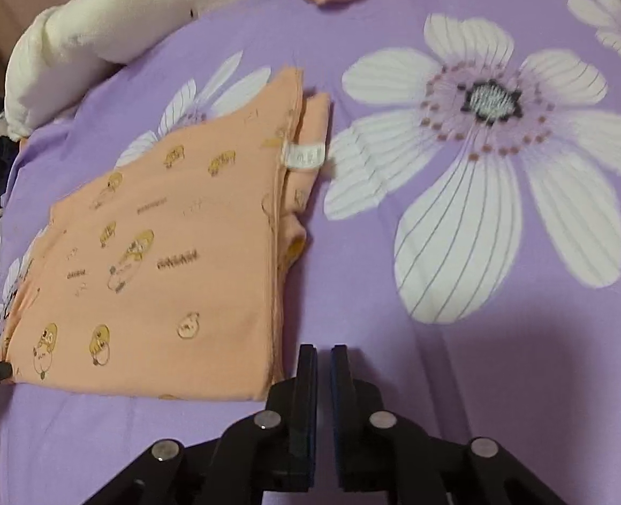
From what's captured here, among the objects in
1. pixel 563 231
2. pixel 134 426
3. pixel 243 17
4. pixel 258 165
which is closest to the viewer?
pixel 563 231

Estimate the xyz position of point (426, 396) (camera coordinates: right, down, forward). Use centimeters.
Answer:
(4.2, 5.2, 10.6)

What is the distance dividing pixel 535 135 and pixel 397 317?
5.29 inches

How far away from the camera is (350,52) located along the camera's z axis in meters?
0.246

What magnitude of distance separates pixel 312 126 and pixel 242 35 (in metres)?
0.242

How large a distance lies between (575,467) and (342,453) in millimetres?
90

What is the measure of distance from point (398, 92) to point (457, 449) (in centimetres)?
20.9

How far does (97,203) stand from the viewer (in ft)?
0.956

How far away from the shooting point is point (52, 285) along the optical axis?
0.249 metres

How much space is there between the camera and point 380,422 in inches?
2.89

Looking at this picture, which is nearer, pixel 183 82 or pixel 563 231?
pixel 563 231

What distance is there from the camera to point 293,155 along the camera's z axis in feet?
0.612

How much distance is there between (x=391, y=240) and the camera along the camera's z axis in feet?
0.482

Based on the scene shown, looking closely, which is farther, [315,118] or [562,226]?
[315,118]

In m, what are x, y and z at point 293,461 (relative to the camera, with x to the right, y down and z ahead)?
(-0.004, 0.048, 0.065)

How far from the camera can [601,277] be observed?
98 millimetres

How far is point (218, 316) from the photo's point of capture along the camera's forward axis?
0.148 m

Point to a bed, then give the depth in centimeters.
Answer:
(589,351), 8.8 centimeters
